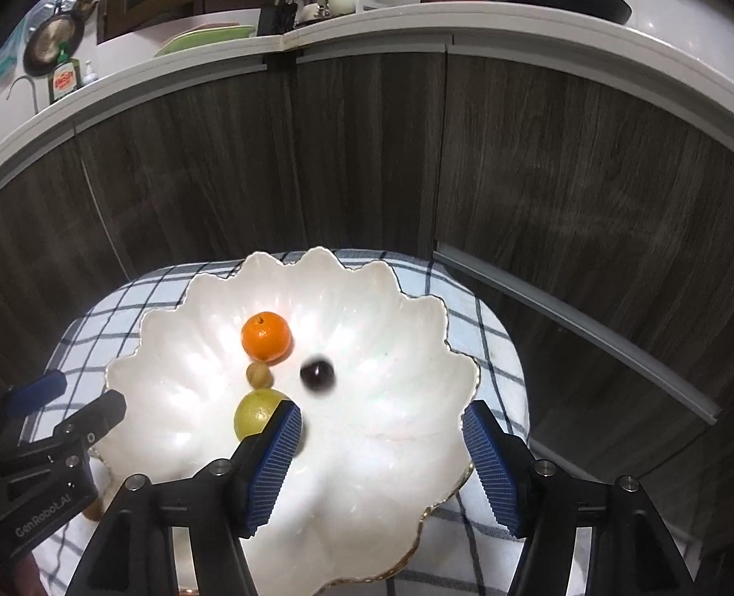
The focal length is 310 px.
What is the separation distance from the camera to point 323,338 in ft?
0.92

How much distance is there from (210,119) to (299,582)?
0.67 meters

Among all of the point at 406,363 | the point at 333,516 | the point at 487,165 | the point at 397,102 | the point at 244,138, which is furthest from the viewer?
the point at 244,138

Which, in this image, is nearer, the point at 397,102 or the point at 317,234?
the point at 397,102

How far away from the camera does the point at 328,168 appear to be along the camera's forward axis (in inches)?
23.62

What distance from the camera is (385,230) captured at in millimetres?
582

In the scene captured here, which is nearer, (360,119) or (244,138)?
(360,119)

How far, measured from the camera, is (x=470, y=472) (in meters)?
0.13

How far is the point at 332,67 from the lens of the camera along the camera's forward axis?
0.45m

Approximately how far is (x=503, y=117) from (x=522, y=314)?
0.29 meters

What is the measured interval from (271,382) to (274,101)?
0.59 m

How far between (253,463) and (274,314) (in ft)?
0.67

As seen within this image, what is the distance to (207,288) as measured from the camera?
0.27m

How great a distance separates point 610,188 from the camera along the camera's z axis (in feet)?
0.87

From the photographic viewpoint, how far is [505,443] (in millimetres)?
77

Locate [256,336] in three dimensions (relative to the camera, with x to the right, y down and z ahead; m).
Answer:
(-0.094, 0.032, 0.254)

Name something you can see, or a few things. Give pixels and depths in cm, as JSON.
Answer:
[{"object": "dark plum", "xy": [318, 373], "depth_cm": 25.4}]

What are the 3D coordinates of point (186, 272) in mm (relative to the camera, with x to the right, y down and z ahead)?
(-258, -40, 394)
